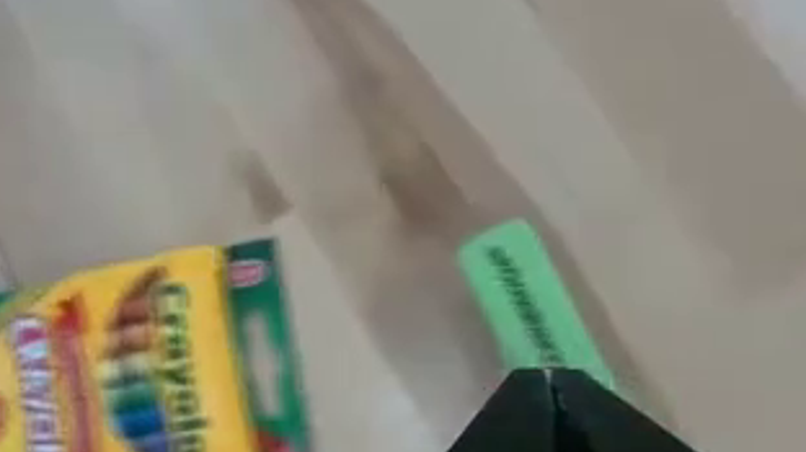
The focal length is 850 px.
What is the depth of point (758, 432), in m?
0.216
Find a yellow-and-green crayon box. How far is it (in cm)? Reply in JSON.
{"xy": [114, 406], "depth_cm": 23.7}
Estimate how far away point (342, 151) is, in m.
0.243
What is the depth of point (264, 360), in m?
0.240
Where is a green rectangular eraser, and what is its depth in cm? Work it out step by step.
Position in the image: (523, 298)
Edge pixels: (497, 338), (570, 298)
Apparent size = sqrt((570 - 497)^2 + (338 - 298)^2) = 83 px
True size ≈ 2.1 cm
Distance = focal length * true size / apparent size = 850 * 2.1 / 83 = 21.5 cm
